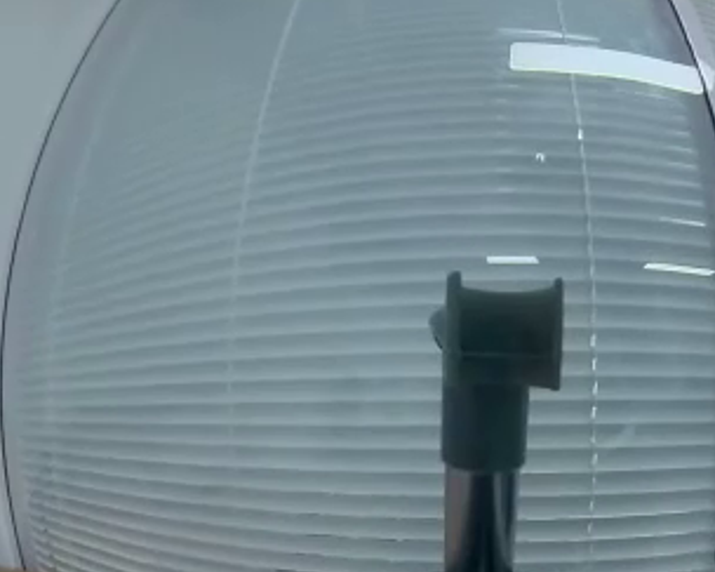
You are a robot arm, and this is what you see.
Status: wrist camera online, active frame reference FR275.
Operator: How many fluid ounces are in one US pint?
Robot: 16 fluid ounces
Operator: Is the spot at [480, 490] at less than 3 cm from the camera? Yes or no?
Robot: No.
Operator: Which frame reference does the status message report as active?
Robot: The active frame reference is FR275.
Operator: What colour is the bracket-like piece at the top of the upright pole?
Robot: Black
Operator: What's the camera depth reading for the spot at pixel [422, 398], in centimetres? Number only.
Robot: 29.7
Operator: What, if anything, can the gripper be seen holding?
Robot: Nothing that can be seen
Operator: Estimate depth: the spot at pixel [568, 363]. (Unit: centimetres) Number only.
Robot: 26.3
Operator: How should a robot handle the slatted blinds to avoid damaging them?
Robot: Touch the thin slats only gently, since they could bend or crease.
